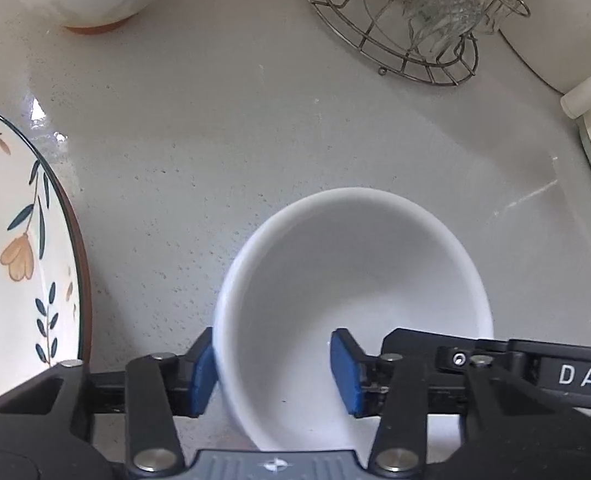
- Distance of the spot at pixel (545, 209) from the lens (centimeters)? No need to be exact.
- 30 centimetres.
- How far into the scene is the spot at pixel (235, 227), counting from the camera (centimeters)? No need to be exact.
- 21 centimetres.
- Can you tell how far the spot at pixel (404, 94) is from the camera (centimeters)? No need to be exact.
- 28 centimetres.
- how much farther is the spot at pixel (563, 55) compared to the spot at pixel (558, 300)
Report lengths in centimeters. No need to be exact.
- 6 centimetres.
